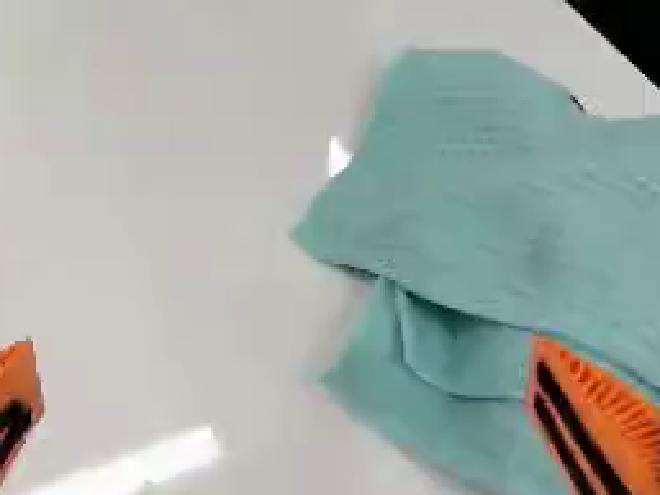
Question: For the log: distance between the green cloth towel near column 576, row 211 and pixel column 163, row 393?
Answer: About 19.9 cm.

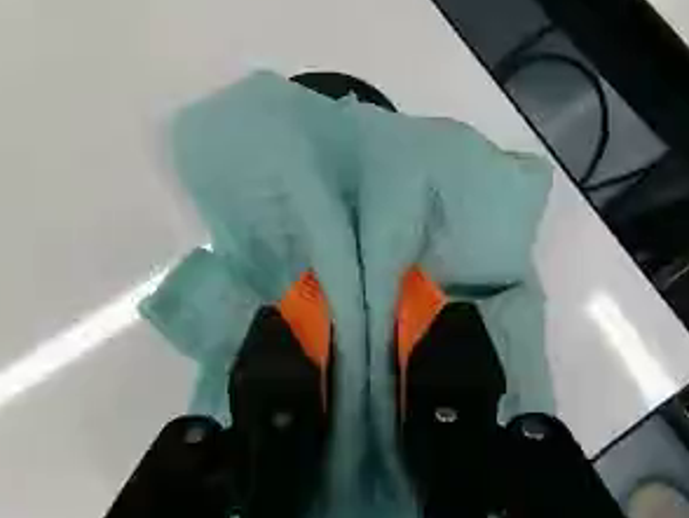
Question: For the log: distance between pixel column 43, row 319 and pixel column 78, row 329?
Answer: About 1.8 cm.

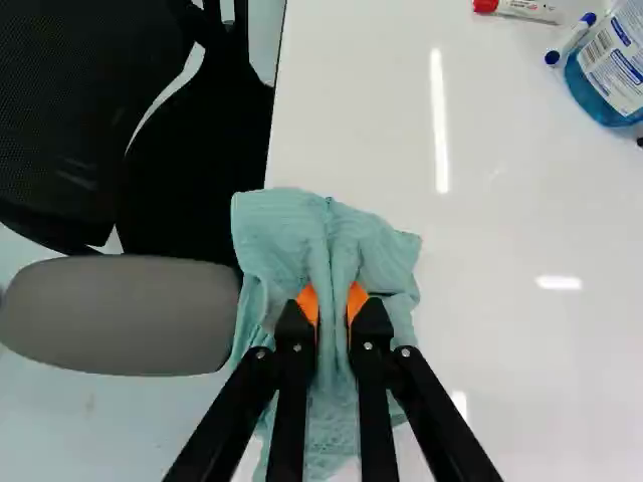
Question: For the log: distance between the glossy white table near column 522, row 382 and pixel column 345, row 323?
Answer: About 18.0 cm.

